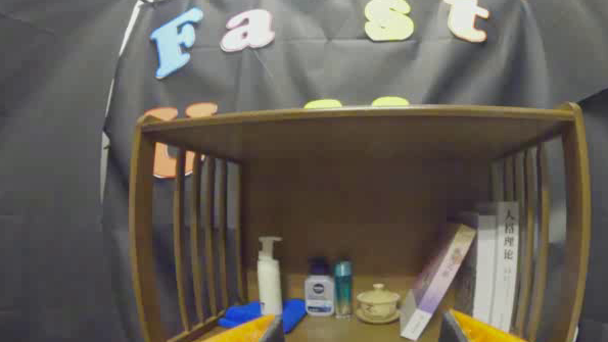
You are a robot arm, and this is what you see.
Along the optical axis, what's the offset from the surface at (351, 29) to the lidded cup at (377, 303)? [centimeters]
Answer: -69.4
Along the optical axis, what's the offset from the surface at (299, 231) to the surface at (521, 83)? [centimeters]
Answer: 40.1
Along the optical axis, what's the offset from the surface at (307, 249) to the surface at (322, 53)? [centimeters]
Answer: 54.6
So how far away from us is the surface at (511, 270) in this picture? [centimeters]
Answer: 41.4
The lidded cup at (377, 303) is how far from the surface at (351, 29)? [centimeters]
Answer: 118.6
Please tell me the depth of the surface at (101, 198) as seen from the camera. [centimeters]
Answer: 107.7
